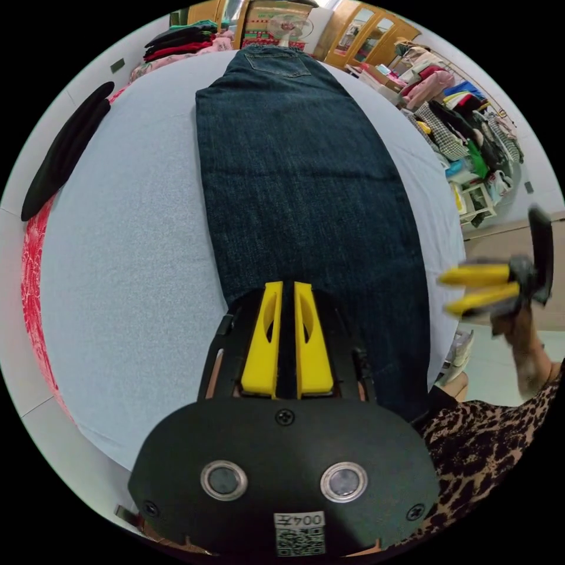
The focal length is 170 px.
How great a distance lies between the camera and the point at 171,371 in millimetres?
160
